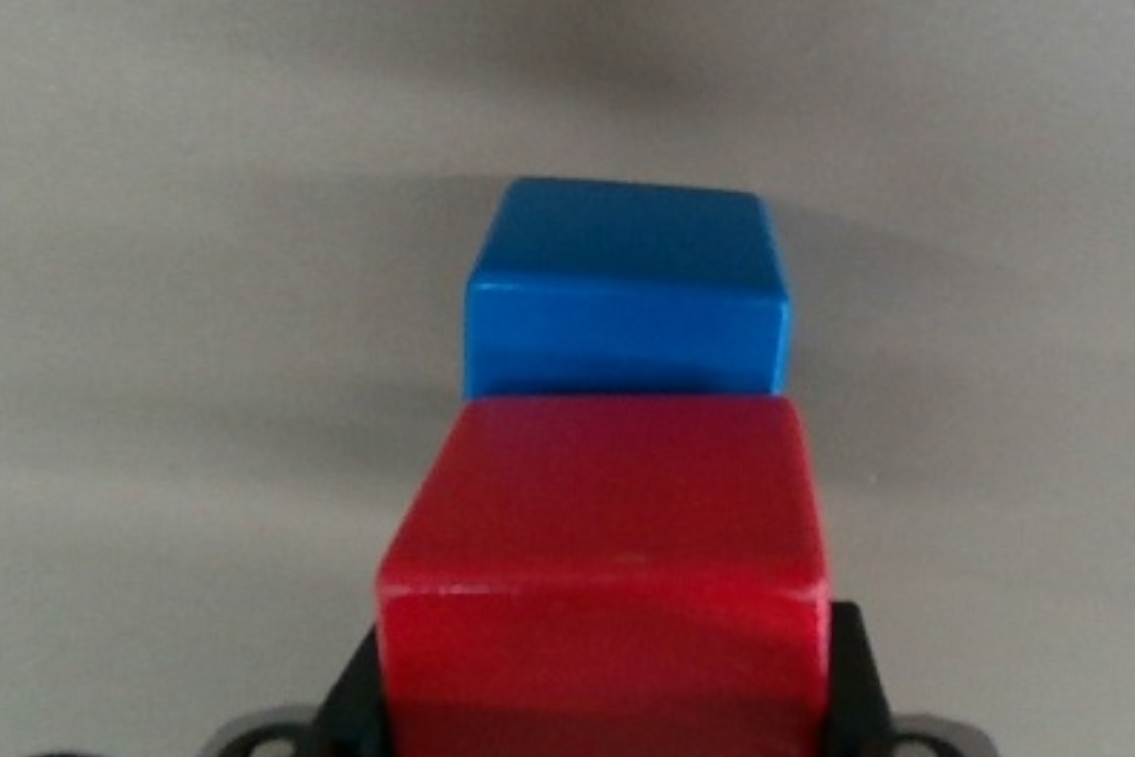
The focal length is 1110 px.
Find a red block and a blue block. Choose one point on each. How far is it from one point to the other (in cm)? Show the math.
Red block: pixel (603, 594), depth ≈ 12.3 cm
Blue block: pixel (611, 285), depth ≈ 17.2 cm
Gap across the image ≈ 3.3 cm
Depth gap = 17.2 − 12.3 = 4.9 cm
Total distance = √(gap across the image² + depth gap²) = √(3.3² + 4.9²) = 5.9 cm
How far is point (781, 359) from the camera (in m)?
0.177
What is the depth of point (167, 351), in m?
0.221
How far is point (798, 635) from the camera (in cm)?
12.5
